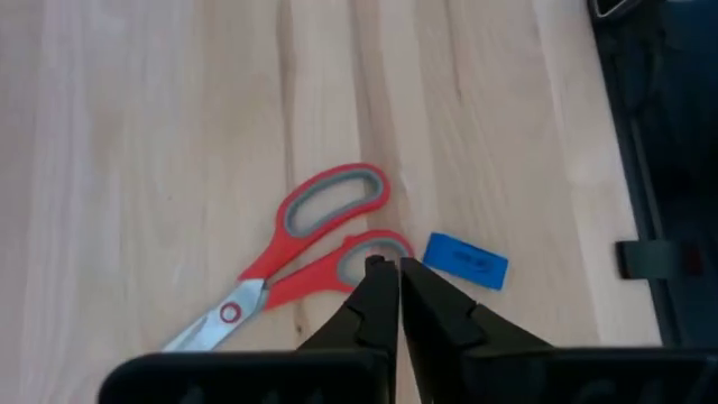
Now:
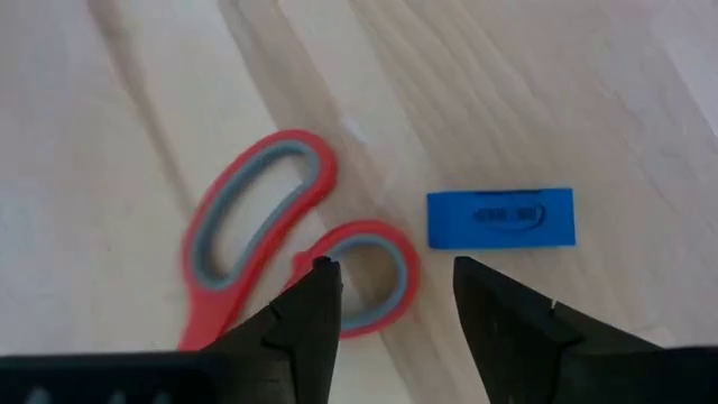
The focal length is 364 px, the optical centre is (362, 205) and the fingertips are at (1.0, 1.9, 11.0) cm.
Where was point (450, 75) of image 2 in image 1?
[465, 173]
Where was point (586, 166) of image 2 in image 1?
[519, 251]
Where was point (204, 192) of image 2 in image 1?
[304, 180]
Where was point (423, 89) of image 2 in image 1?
[449, 174]
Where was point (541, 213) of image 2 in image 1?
[488, 266]
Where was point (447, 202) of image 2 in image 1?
[441, 240]
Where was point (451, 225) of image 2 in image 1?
[439, 253]
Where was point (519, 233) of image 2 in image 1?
[473, 272]
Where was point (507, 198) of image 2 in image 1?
[474, 251]
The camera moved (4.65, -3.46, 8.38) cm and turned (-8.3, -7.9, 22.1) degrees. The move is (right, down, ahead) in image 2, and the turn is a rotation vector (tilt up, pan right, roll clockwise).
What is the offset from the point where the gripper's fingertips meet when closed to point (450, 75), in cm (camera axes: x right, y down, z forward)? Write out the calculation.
Match in image 1: (465, 173)
Lens distortion: small
Corrected for the turn = (465, 173) rotated by (8.3, 7.9, -22.1) degrees = (493, 67)
Shift in x = 493 − 450 = 43 px
Pixels from centre = 493 − 362 = 131 px
Depth = (focal length × move right − pixels from centre × move ahead) ÷ shift = (364 × 4.65 − 131 × 8.38) ÷ 43 = (1692.6 − 1097.78) ÷ 43 = 594.82 ÷ 43 = 13.8 cm
Right of the camera = (x − centre x) × depth ÷ focal length = (450 − 362) × 13.8 ÷ 364 = 3.3 cm
Down from the camera = (y − centre y) × depth ÷ focal length = (75 − 205) × 13.8 ÷ 364 = -4.9 cm
Offset = (right, down, depth) − fingertips = (3.3, -4.9, 13.8) − (1.0, 1.9, 11.0) = (2.3, -6.8, 2.8) cm
Is that point where the fingertips would close? no
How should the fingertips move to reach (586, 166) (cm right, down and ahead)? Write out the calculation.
Match in image 1: (519, 251)
Lens distortion: small
Corrected for the turn = (519, 251) rotated by (8.3, 7.9, -22.1) degrees = (578, 123)
Shift in y = 123 − 166 = -43 px
Pixels from centre = 123 − 205 = -82 px
Depth = (focal length × move down − pixels from centre × move ahead) ÷ shift = (364 × (-3.46) − (-82) × 8.38) ÷ (-43) = (-1259.44 − (-687.16)) ÷ (-43) = -572.28 ÷ (-43) = 13.3 cm
Right of the camera = (x − centre x) × depth ÷ focal length = (586 − 362) × 13.3 ÷ 364 = 8.2 cm
Down from the camera = (y − centre y) × depth ÷ focal length = (166 − 205) × 13.3 ÷ 364 = -1.4 cm
Offset = (right, down, depth) − fingertips = (8.2, -1.4, 13.3) − (1.0, 1.9, 11.0) = (7.2, -3.3, 2.3) cm
Is that point where the fingertips would close? no
